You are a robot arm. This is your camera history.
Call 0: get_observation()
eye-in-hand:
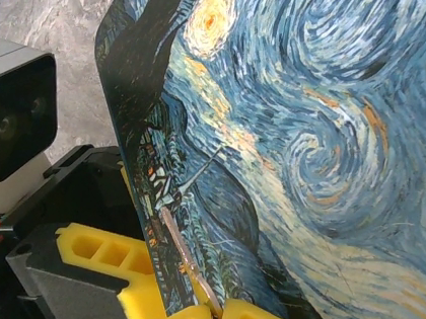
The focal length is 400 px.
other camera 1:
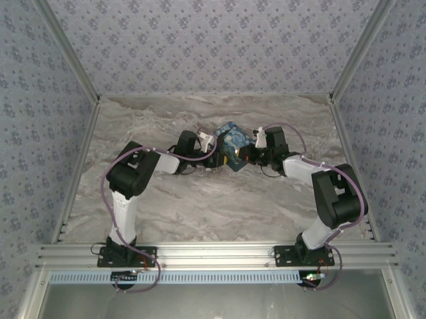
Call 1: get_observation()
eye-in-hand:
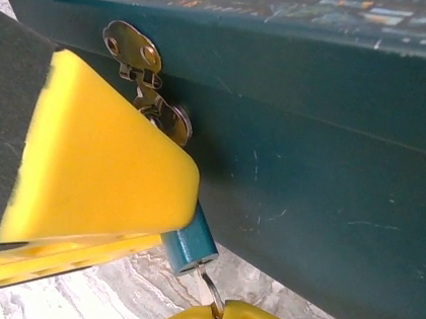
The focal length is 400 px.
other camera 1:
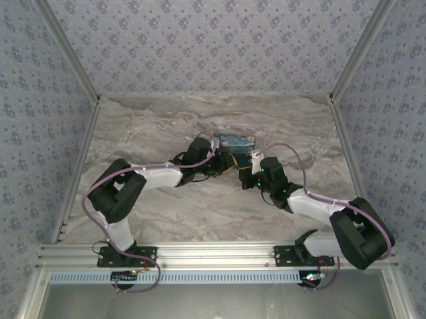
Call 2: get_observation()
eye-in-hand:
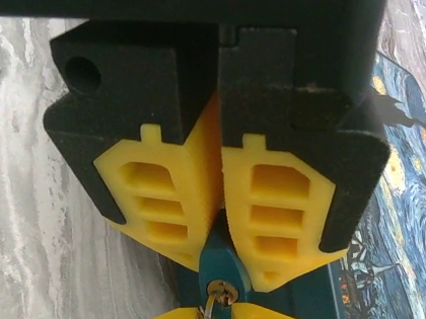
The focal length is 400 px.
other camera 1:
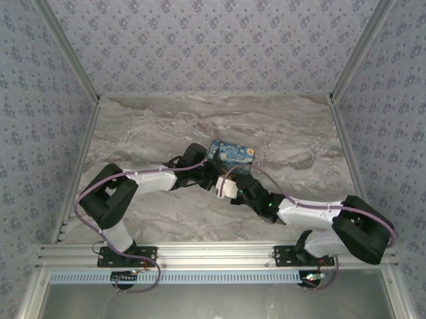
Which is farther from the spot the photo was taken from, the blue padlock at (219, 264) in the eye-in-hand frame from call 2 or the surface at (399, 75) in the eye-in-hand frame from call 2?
the surface at (399, 75) in the eye-in-hand frame from call 2
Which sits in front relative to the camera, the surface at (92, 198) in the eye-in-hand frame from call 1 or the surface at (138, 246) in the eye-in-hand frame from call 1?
the surface at (92, 198) in the eye-in-hand frame from call 1
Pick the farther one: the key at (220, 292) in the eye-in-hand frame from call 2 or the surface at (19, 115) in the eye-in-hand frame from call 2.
the surface at (19, 115) in the eye-in-hand frame from call 2
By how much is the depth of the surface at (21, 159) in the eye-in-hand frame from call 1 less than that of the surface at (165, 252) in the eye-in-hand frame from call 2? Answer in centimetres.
3.8 cm
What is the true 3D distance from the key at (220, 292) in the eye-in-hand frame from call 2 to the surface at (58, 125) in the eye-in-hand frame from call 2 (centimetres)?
approx. 5.5 cm
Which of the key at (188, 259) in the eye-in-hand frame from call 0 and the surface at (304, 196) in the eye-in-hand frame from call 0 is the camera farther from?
the key at (188, 259) in the eye-in-hand frame from call 0
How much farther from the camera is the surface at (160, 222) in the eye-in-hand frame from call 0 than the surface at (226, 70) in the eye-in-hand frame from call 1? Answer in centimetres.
5.4 cm
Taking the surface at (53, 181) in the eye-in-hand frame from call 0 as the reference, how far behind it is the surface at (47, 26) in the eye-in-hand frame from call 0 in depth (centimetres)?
approx. 27.7 cm
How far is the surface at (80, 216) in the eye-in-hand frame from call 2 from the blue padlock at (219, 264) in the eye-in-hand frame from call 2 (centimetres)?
approx. 8.5 cm
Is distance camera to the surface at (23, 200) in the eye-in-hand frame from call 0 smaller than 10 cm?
no
